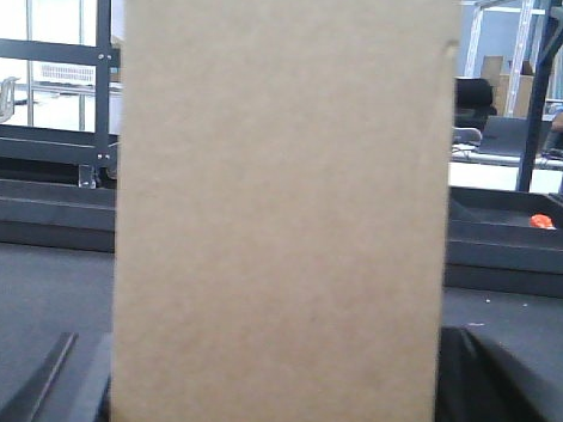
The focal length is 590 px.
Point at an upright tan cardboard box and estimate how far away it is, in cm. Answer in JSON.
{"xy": [280, 227], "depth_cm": 9.2}
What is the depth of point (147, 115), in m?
0.091
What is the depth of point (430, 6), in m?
0.090
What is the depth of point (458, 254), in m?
0.992
